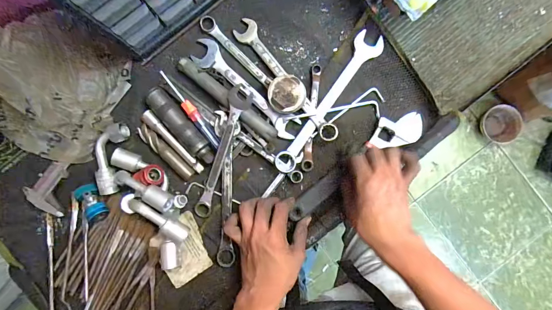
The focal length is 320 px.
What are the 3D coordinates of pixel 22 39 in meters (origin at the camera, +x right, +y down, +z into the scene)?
(-0.338, -0.155, 0.423)

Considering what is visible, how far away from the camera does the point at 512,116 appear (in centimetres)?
115.4

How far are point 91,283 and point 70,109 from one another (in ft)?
0.830

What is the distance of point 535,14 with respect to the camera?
0.490 m

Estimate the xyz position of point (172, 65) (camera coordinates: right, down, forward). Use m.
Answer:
(-0.157, -0.136, 0.484)

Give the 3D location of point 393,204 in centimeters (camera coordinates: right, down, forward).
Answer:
(14.7, 6.2, 39.8)

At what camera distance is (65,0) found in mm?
310

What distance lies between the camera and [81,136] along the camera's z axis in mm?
458

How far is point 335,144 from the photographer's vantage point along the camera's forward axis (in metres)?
0.480

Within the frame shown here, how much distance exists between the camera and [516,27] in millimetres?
491

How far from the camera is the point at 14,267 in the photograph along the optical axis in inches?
17.91

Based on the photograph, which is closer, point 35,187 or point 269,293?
point 269,293

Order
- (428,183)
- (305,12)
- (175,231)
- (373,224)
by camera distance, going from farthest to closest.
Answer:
(428,183), (305,12), (175,231), (373,224)

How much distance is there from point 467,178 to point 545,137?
323mm

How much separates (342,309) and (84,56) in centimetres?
50.4

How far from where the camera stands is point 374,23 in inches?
19.03

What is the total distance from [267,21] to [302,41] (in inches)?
2.39

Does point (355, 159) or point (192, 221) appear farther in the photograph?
point (192, 221)

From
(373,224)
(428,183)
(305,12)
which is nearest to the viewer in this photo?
(373,224)

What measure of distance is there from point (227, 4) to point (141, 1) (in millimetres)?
133

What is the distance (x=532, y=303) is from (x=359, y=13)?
4.404 feet

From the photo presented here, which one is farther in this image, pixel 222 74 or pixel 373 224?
pixel 222 74

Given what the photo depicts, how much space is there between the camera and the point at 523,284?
3.941ft
